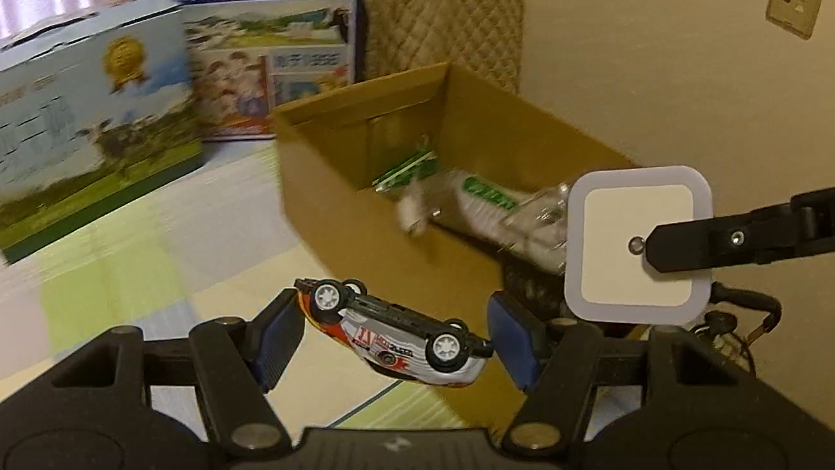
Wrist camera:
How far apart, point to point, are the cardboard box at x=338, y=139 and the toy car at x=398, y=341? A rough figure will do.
35 centimeters
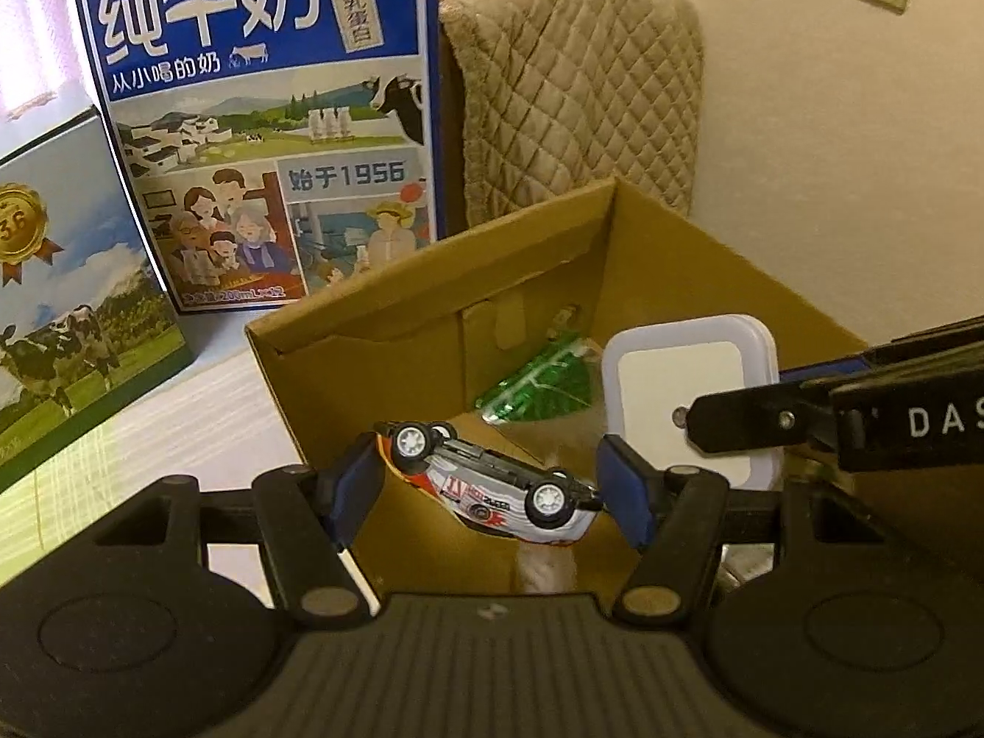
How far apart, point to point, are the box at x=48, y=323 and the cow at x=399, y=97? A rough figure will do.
26 centimeters
